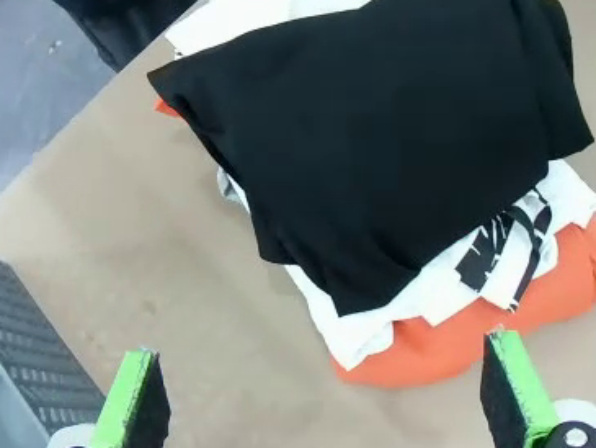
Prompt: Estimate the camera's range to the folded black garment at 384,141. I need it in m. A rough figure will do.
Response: 0.27 m

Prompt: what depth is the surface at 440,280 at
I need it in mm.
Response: 326 mm

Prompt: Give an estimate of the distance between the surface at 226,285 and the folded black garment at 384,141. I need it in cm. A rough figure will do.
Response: 21 cm

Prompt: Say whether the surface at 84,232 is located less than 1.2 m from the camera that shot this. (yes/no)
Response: yes

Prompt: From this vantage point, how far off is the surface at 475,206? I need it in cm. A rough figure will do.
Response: 31 cm

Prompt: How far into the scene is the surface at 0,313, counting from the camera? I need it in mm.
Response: 390 mm

